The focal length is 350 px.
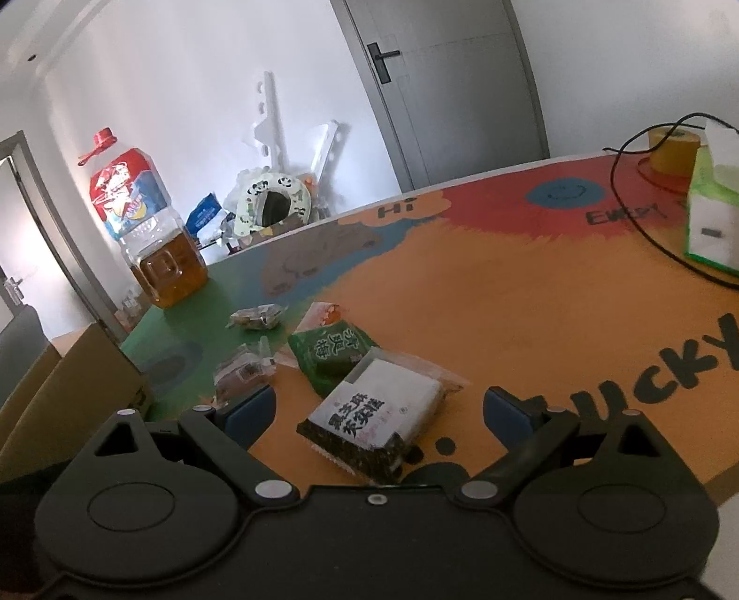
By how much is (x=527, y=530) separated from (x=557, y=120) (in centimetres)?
183.5

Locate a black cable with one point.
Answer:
[640,228]

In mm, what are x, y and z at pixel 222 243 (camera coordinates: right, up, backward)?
(-865, 336, -1925)

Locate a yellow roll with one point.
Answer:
[673, 153]

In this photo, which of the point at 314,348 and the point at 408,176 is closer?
the point at 314,348

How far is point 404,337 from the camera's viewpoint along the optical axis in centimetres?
24.9

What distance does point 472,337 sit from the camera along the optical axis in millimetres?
224

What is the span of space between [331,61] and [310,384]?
5.798 feet

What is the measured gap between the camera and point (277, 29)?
1.355 m

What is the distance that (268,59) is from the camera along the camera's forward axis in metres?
1.454

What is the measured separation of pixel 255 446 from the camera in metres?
0.210

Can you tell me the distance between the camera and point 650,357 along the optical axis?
0.499ft

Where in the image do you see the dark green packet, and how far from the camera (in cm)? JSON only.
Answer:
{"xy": [333, 352], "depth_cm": 21.6}

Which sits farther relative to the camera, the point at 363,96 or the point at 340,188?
the point at 340,188

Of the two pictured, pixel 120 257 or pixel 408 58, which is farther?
pixel 120 257

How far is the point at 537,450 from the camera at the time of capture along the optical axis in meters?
0.066

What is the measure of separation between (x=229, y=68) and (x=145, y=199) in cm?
160.3

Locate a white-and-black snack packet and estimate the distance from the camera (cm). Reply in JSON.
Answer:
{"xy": [382, 408], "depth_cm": 16.8}

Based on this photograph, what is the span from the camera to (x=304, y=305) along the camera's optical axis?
336 millimetres

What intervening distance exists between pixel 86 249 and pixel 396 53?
2580 millimetres

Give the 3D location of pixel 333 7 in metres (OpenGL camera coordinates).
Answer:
(-0.189, 1.461, -1.284)

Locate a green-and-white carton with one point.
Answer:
[715,225]
